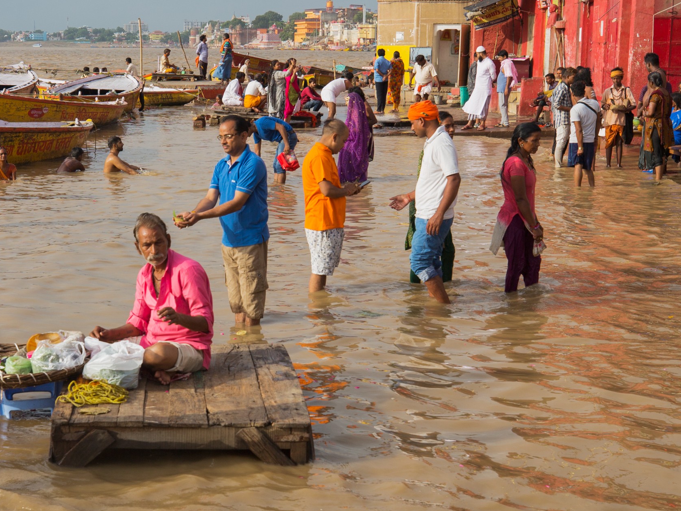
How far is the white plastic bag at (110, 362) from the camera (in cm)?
412.9
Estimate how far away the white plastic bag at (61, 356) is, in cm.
424.2
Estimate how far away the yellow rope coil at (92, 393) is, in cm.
401.2
